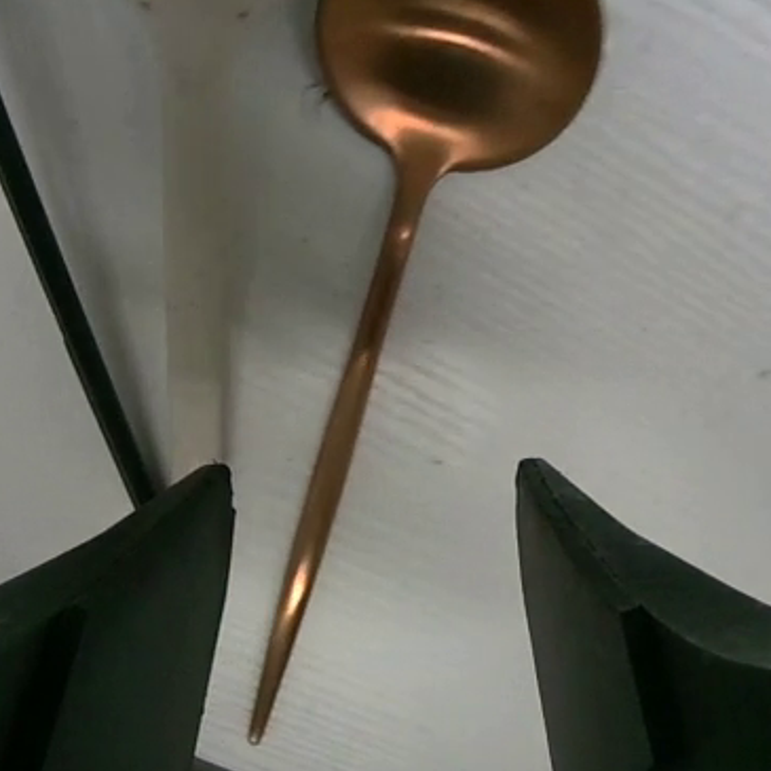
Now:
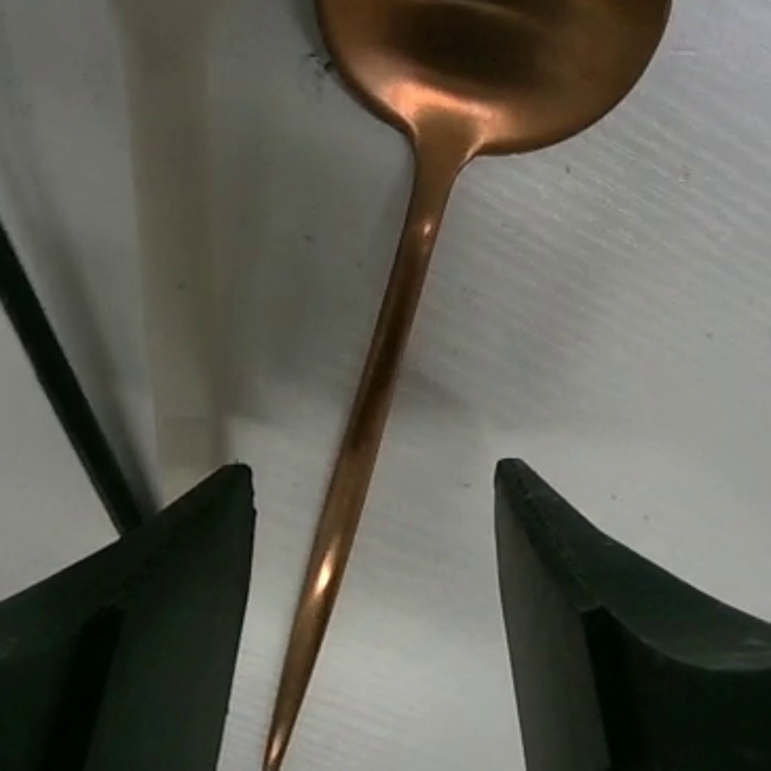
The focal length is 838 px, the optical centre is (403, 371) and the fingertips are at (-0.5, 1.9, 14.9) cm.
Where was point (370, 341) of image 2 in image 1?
[356, 329]
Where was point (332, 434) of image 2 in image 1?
[321, 411]
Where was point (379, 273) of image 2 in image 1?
[364, 271]
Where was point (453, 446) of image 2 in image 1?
[428, 424]
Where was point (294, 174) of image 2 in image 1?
[295, 185]
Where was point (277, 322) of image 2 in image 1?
[277, 310]
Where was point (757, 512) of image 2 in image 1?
[691, 487]
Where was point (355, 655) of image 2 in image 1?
[339, 622]
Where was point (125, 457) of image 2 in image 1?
[141, 434]
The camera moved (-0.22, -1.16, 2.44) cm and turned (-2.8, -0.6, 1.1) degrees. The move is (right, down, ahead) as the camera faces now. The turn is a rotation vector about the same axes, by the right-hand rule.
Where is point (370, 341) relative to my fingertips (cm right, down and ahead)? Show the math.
Match in image 1: (356, 329)
Lens distortion: small
With the camera's turn undone = (356, 329) rotated by (2.8, 0.6, -1.1) degrees = (363, 289)
Disparity in y = 289 − 341 = -52 px
Pixels from centre = 289 − 371 = -82 px
Depth = (focal length × move down − pixels from centre × move ahead) ÷ disparity = (838 × (-1.16) − (-82) × 2.44) ÷ (-52) = (-972.08 − (-200.08)) ÷ (-52) = -772 ÷ (-52) = 14.8 cm
Right of the camera = (x − centre x) × depth ÷ focal length = (370 − 403) × 14.8 ÷ 838 = -0.6 cm
Down from the camera = (y − centre y) × depth ÷ focal length = (341 − 371) × 14.8 ÷ 838 = -0.5 cm
From the fingertips = (right, down, depth) − fingertips = (-0.6, -0.5, 14.8) − (-0.5, 1.9, 14.9) = (-0.1, -2.4, -0.1) cm
Is that point where the fingertips would close? no
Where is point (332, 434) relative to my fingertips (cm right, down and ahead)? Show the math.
Match in image 1: (321, 411)
Lens distortion: small
With the camera's turn undone = (321, 411) rotated by (2.8, 0.6, -1.1) degrees = (330, 371)
Disparity in y = 371 − 434 = -63 px
Pixels from centre = 371 − 371 = 0 px
Depth = (focal length × move down − pixels from centre × move ahead) ÷ disparity = (838 × (-1.16) − 0 × 2.44) ÷ (-63) = (-972.08 − 0) ÷ (-63) = -972.08 ÷ (-63) = 15.4 cm
Right of the camera = (x − centre x) × depth ÷ focal length = (332 − 403) × 15.4 ÷ 838 = -1.3 cm
Down from the camera = (y − centre y) × depth ÷ focal length = (434 − 371) × 15.4 ÷ 838 = 1.2 cm
From the fingertips = (right, down, depth) − fingertips = (-1.3, 1.2, 15.4) − (-0.5, 1.9, 14.9) = (-0.8, -0.7, 0.5) cm
Is that point where the fingertips would close? maybe
